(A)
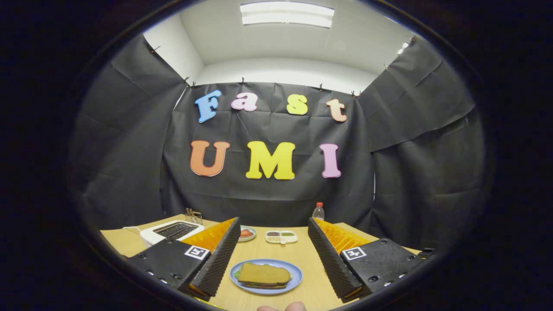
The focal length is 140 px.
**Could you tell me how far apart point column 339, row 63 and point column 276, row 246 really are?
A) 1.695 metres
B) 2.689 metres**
B

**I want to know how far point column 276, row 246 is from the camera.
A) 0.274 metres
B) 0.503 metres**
B

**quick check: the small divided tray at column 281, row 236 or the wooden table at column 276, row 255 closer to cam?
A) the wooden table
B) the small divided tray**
A

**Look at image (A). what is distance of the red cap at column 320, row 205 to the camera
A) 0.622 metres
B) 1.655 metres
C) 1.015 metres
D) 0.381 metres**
A

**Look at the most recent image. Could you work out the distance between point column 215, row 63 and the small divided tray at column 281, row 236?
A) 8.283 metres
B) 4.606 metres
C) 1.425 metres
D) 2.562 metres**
D

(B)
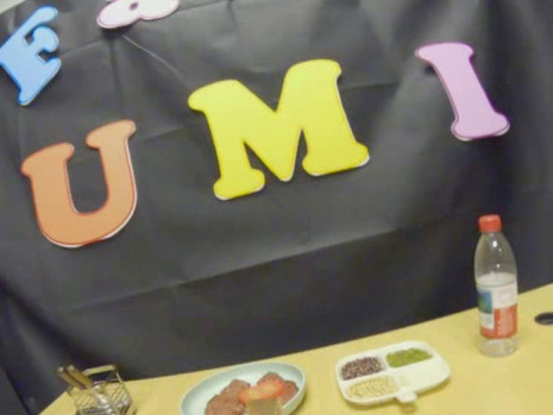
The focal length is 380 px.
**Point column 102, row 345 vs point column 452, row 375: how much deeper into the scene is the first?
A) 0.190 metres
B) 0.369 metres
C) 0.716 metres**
B

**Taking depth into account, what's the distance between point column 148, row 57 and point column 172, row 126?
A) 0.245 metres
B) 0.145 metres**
A

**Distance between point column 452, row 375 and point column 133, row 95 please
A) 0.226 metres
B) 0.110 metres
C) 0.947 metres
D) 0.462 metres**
C

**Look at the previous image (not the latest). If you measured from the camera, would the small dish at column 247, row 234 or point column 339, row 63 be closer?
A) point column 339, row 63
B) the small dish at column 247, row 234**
B

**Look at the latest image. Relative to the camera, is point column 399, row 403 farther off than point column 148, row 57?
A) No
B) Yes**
A

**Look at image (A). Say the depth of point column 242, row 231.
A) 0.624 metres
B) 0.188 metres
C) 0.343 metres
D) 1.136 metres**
A

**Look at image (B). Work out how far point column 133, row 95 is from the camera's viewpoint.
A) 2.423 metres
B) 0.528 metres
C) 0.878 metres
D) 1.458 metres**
C

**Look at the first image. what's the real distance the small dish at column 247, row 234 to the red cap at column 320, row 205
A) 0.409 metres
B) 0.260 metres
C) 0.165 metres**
A

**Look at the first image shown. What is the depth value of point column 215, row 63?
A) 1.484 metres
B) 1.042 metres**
A

